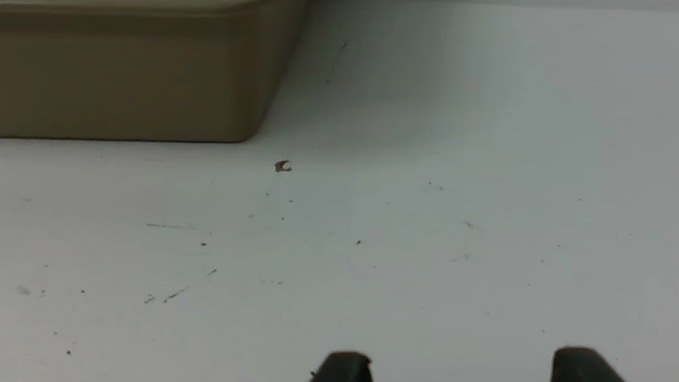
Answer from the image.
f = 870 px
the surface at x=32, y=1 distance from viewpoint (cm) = 38.8
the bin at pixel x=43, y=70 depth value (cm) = 42.7
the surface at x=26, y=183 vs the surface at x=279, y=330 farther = surface at x=26, y=183
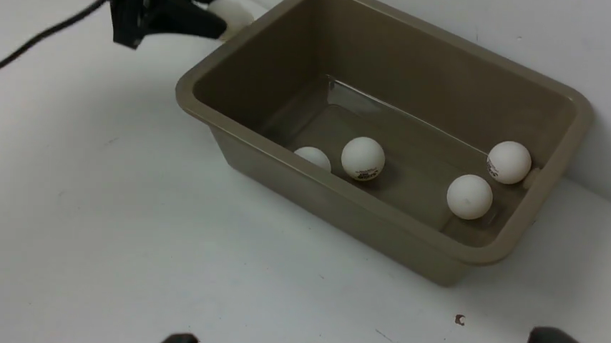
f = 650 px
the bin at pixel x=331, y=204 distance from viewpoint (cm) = 53.0
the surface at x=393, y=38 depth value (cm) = 63.7
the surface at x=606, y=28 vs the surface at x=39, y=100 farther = surface at x=39, y=100
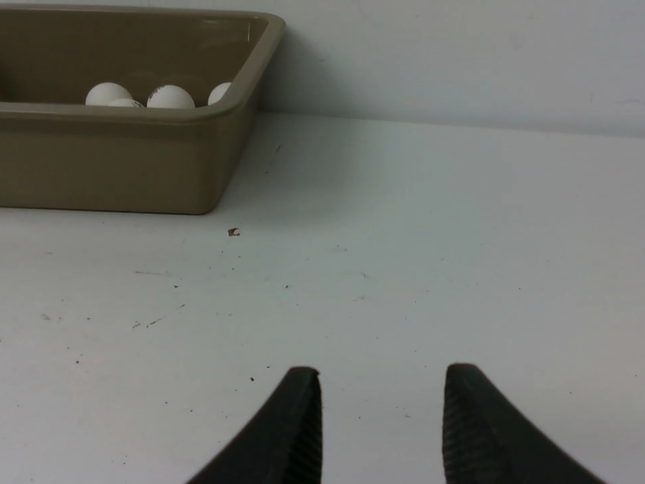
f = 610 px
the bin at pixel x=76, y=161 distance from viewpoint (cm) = 41.4
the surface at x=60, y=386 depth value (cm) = 31.9
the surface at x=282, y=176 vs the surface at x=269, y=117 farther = surface at x=269, y=117
